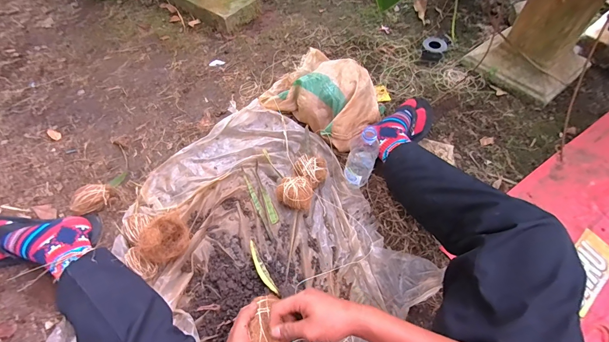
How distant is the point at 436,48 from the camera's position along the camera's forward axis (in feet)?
3.921

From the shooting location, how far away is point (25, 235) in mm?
682

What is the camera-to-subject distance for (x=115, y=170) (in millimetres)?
896

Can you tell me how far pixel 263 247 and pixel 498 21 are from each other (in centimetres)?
141.0

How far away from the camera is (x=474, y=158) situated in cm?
91.1

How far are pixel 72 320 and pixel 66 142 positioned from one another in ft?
1.993

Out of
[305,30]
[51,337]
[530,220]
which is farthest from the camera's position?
[305,30]

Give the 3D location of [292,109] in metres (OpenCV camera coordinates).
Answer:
(-0.038, -0.194, 0.975)

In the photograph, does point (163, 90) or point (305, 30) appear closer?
point (163, 90)

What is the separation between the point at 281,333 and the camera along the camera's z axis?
45.5 cm

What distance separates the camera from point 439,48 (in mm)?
1194

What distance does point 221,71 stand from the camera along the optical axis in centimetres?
115.8

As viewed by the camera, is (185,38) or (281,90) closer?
(281,90)

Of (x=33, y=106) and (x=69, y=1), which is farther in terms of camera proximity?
(x=69, y=1)

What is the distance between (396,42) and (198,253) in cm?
107.2

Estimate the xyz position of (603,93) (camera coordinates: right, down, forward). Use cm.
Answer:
(102.2, -26.4, 108.8)

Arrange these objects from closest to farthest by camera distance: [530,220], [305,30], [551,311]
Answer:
[551,311]
[530,220]
[305,30]

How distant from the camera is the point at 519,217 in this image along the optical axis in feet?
1.593

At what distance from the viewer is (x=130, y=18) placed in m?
1.352

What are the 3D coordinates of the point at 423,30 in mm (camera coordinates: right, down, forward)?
(500, -593, 1329)

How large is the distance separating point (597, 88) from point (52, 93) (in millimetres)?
1909

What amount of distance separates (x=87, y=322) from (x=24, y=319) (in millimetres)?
242

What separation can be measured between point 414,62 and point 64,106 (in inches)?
49.63
